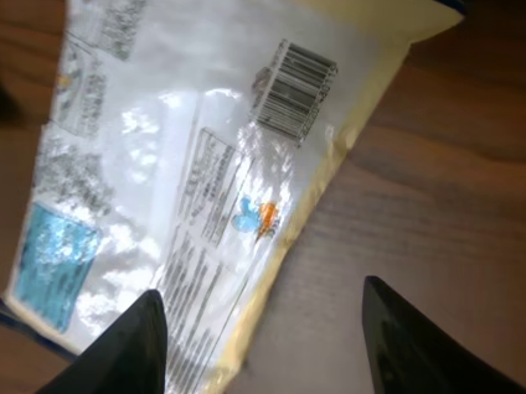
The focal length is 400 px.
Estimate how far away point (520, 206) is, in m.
0.149
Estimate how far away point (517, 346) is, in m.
0.165
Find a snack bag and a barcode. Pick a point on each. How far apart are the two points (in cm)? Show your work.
Snack bag: at (237, 45), depth ≈ 15.9 cm
Barcode: at (298, 91), depth ≈ 15.7 cm
Difference across the image ≈ 3.0 cm
Depth difference = 15.9 − 15.7 = 0.2 cm
Total distance = √(difference across the image² + depth difference²) = √(3.0² + 0.2²) = 3.0 cm
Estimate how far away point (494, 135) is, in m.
0.144
